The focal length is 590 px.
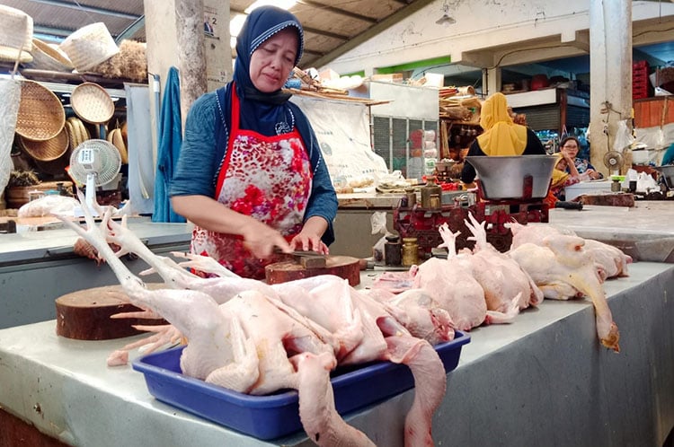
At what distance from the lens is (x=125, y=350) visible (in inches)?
55.9

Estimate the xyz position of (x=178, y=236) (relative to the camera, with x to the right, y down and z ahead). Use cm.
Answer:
(-114, 9, 420)

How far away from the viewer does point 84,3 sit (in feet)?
37.3

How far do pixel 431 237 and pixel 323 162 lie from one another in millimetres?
638

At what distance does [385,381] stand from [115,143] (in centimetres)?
797

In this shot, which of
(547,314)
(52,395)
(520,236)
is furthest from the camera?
(520,236)

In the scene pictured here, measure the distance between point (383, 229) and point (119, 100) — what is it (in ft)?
21.4

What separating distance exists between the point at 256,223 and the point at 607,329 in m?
1.24

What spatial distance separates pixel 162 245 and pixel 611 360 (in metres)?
2.99

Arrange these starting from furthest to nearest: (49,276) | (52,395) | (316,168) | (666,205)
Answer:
(666,205) → (49,276) → (316,168) → (52,395)

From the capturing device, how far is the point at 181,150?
2408 millimetres

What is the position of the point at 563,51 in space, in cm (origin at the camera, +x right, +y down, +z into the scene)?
(558, -425, 1450)

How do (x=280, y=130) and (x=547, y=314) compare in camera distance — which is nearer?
(x=547, y=314)

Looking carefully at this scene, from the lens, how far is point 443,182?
772cm

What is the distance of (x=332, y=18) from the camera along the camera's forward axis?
50.1 ft

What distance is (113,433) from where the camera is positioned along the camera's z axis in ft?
4.09

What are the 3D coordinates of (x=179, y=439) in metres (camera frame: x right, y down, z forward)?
(-0.29, 0.40, 1.09)

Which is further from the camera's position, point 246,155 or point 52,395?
point 246,155

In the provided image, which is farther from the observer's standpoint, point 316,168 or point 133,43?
point 133,43

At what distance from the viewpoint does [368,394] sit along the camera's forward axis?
1.09 meters

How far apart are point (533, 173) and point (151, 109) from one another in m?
3.82

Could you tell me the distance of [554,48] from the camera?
575 inches

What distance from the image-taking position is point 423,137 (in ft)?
36.8
